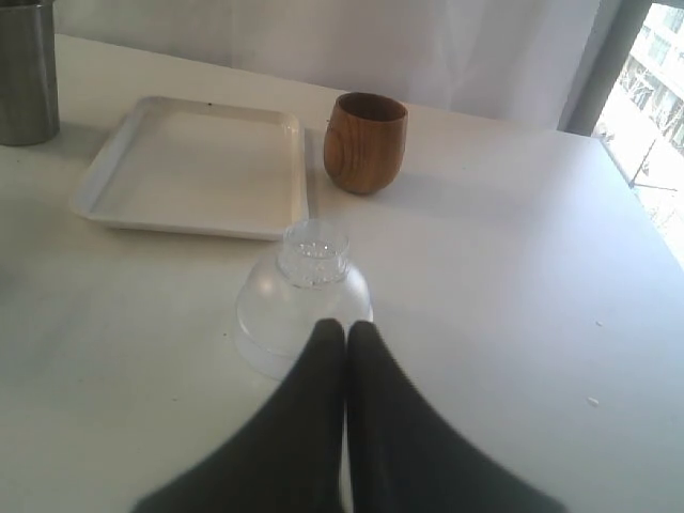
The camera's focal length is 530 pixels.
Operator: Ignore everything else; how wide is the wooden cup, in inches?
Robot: 2.9 inches
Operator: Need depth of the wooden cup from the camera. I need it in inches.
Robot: 18.2 inches
